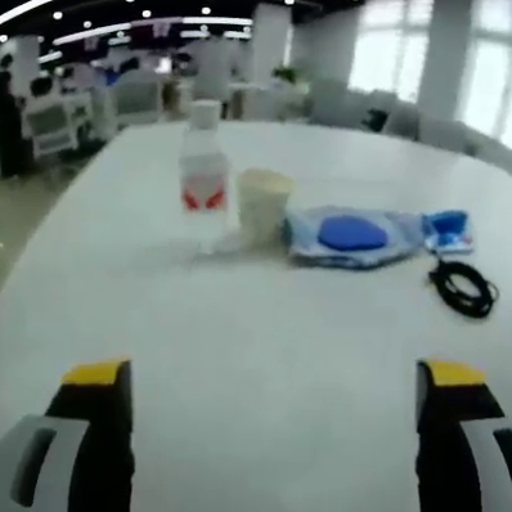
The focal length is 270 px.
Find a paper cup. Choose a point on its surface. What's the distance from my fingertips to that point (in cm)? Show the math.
Where the fingertips would meet: pixel (264, 357), depth ≈ 12.4 cm
Paper cup: pixel (264, 191), depth ≈ 29.9 cm
Forward = object depth − fingertip depth = 29.9 − 12.4 = 17.5 cm
Right of the fingertips ≈ -0.4 cm
Down from the fingertips ≈ -11.8 cm
Distance = √(forward² + right² + down²) = √(17.5² + (-0.4)² + (-11.8)²) = 21.1 cm
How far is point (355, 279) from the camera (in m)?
0.313
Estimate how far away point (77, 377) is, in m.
0.076
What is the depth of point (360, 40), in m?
3.230
